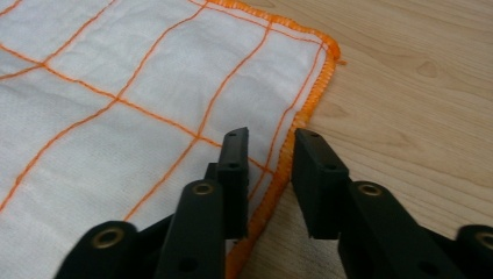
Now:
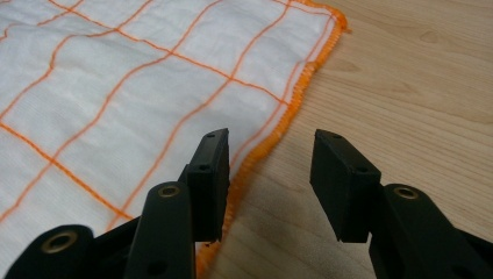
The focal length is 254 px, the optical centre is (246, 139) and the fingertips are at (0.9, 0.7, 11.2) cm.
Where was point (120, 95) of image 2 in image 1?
[37, 175]
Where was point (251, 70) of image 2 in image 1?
[224, 124]
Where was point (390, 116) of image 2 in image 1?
[386, 183]
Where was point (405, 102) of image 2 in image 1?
[402, 161]
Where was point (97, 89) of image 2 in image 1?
[2, 166]
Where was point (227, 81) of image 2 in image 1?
[192, 142]
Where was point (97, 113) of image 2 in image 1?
out of view
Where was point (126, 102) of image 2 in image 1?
[45, 186]
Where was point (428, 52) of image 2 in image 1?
[427, 91]
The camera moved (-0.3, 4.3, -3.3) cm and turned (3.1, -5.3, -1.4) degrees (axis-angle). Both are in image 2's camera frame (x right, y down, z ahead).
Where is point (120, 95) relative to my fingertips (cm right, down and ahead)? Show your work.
In image 1: (37, 175)
Lens distortion: small
Corrected for the turn = (37, 175) rotated by (-3.1, 5.3, 1.4) degrees = (71, 182)
Shift in y = 182 − 95 = 87 px
Pixels from centre = 182 − 139 = 43 px
Depth = (focal length × move down − pixels from centre × move ahead) / shift = (254 × 4.3 − 43 × (-3.3)) / 87 = (1092.2 − (-141.9)) / 87 = 1234.1 / 87 = 14.2 cm
Right of the camera = (x − centre x) × depth / focal length = (120 − 246) × 14.2 / 254 = -7.0 cm
Down from the camera = (y − centre y) × depth / focal length = (95 − 139) × 14.2 / 254 = -2.5 cm
From the fingertips = (right, down, depth) − fingertips = (-7.0, -2.5, 14.2) − (0.9, 0.7, 11.2) = (-7.9, -3.2, 3.0) cm
If I closed now, would that point be between the fingertips? no
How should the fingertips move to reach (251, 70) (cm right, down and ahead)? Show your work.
In image 1: (224, 124)
Lens distortion: small
Corrected for the turn = (224, 124) rotated by (-3.1, 5.3, 1.4) degrees = (248, 138)
Shift in y = 138 − 70 = 68 px
Pixels from centre = 138 − 139 = -1 px
Depth = (focal length × move down − pixels from centre × move ahead) / shift = (254 × 4.3 − (-1) × (-3.3)) / 68 = (1092.2 − 3.3) / 68 = 1088.9 / 68 = 16.0 cm
Right of the camera = (x − centre x) × depth / focal length = (251 − 246) × 16.0 / 254 = 0.3 cm
Down from the camera = (y − centre y) × depth / focal length = (70 − 139) × 16.0 / 254 = -4.3 cm
From the fingertips = (right, down, depth) − fingertips = (0.3, -4.3, 16.0) − (0.9, 0.7, 11.2) = (-0.6, -5.0, 4.8) cm
If I closed now, would that point be between the fingertips? no
